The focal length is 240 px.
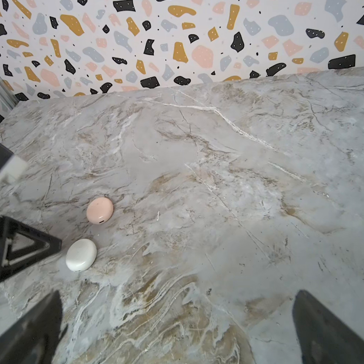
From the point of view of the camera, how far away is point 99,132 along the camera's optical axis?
0.60m

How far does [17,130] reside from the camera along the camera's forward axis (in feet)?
2.28

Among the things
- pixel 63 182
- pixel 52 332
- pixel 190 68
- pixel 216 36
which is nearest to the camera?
pixel 52 332

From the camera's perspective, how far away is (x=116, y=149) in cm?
54.9

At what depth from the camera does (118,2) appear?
55.1cm

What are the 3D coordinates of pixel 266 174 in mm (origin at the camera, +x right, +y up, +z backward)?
(150, 12, -423)

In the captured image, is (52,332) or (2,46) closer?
(52,332)

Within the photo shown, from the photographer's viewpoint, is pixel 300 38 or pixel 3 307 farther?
pixel 300 38

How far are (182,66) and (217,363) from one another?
2.022 ft

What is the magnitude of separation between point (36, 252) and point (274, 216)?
36.0cm

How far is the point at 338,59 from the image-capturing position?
56.2 centimetres

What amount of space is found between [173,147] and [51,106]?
0.48 m

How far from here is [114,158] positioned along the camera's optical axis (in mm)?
533

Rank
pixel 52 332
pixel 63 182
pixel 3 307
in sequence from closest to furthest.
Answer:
pixel 52 332 → pixel 3 307 → pixel 63 182

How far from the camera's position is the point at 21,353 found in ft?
0.24

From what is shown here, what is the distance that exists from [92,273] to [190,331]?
0.17 meters

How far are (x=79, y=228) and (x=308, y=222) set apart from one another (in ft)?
1.28

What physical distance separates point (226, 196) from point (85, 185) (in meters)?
0.30

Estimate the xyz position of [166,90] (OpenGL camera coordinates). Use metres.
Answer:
(-0.045, 0.245, -0.658)

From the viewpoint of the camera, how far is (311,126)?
18.52 inches

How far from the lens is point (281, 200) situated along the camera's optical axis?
0.39 meters

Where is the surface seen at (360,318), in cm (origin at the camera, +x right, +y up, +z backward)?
(20.5, -14.7, -28.3)

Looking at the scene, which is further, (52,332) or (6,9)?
(6,9)
